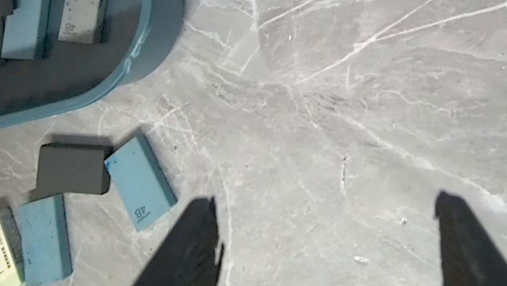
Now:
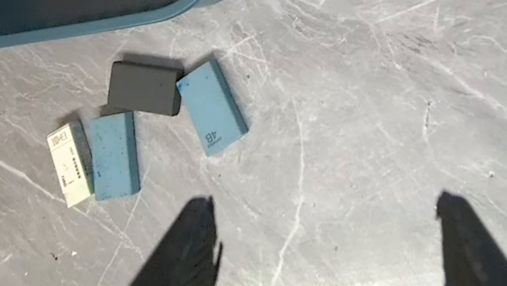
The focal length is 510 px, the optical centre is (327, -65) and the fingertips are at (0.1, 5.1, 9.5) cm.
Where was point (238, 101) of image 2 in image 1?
[166, 173]
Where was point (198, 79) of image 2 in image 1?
[126, 155]
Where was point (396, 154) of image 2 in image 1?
[317, 210]
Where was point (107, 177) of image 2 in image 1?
[38, 263]
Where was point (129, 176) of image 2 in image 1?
[60, 260]
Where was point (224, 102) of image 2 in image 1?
[152, 175]
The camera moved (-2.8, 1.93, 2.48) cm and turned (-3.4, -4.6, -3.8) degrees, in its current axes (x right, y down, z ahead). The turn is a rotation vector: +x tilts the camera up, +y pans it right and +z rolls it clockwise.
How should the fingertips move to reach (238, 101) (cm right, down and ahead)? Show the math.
Same point in image 1: (166, 173)
Lens distortion: small
With the camera's turn undone = (166, 173) rotated by (3.4, 4.6, 3.8) degrees = (200, 123)
Disparity in x = 200 - 238 = -38 px
Pixels from centre = 200 - 327 = -127 px
Depth = (focal length × move right - pixels from centre × move ahead) / disparity = (510 × (-2.8) - (-127) × 2.48) / (-38) = (-1428 - (-314.96)) / (-38) = -1113.04 / (-38) = 29.3 cm
Right of the camera ≈ -5.2 cm
Down from the camera ≈ 8.8 cm
Offset = (right, down, depth) - fingertips = (-5.2, 8.8, 29.3) - (0.1, 5.1, 9.5) = (-5.3, 3.7, 19.8) cm
Between the fingers? no
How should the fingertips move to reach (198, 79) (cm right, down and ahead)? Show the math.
Same point in image 1: (126, 155)
Lens distortion: small
With the camera's turn undone = (126, 155) rotated by (3.4, 4.6, 3.8) degrees = (163, 103)
Disparity in x = 163 - 198 = -35 px
Pixels from centre = 163 - 327 = -164 px
Depth = (focal length × move right - pixels from centre × move ahead) / disparity = (510 × (-2.8) - (-164) × 2.48) / (-35) = (-1428 - (-406.72)) / (-35) = -1021.28 / (-35) = 29.2 cm
Right of the camera ≈ -7.4 cm
Down from the camera ≈ 7.6 cm
Offset = (right, down, depth) - fingertips = (-7.4, 7.6, 29.2) - (0.1, 5.1, 9.5) = (-7.5, 2.5, 19.7) cm
Between the fingers? no
